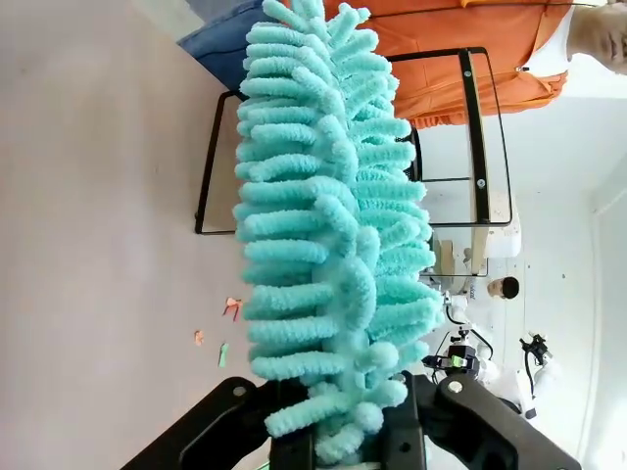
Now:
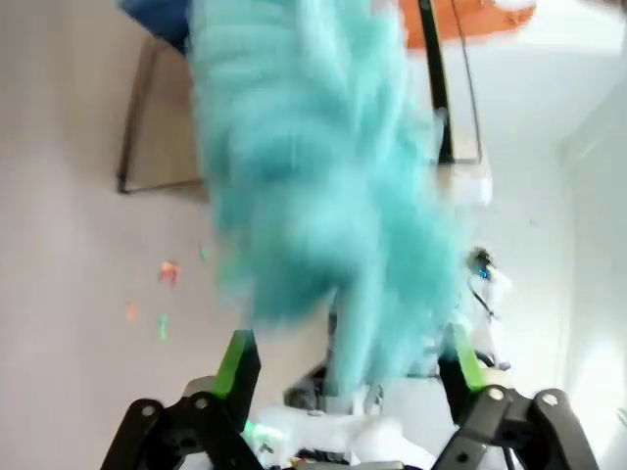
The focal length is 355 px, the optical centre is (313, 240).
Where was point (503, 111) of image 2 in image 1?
[535, 162]
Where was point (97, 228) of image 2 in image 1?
[176, 263]
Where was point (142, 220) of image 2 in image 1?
[213, 259]
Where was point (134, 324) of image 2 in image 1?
[199, 351]
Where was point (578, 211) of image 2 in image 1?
[608, 261]
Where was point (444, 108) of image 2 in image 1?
[483, 177]
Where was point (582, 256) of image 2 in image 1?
[611, 306]
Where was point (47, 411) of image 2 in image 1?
[115, 421]
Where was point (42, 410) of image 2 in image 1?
[111, 419]
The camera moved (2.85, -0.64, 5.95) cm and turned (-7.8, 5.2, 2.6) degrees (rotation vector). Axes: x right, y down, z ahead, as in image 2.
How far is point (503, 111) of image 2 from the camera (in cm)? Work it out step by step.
In image 1: (535, 162)
Lens distortion: too large to triangulate
Depth by eye ≈ 329.1 cm
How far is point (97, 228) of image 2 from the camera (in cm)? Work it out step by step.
In image 1: (176, 263)
Lens distortion: too large to triangulate
Depth by eye ≈ 32.5 cm
